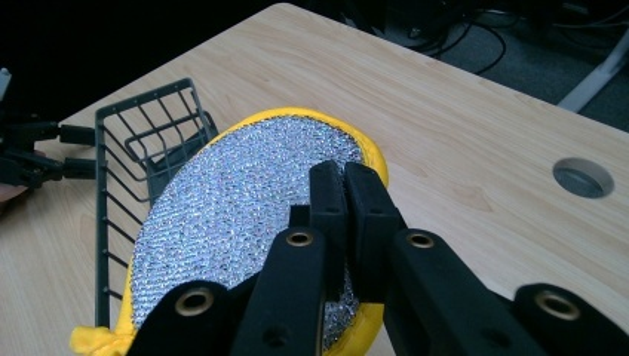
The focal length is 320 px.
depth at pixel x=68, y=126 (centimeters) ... 39
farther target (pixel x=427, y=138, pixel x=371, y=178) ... pixel x=427, y=138
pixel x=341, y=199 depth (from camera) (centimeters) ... 9
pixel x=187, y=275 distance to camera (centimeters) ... 11
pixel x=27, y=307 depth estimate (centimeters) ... 29
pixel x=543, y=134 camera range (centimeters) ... 34
